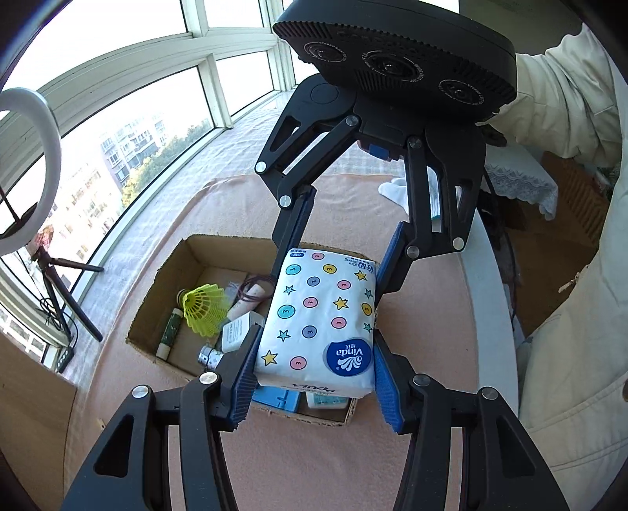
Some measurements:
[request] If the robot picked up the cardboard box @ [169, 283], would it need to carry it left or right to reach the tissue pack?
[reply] right
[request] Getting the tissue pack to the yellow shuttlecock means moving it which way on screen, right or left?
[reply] left
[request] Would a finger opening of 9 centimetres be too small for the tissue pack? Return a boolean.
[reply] false
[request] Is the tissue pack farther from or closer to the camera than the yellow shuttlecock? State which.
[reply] closer
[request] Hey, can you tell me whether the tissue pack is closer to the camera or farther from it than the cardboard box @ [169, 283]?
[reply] closer
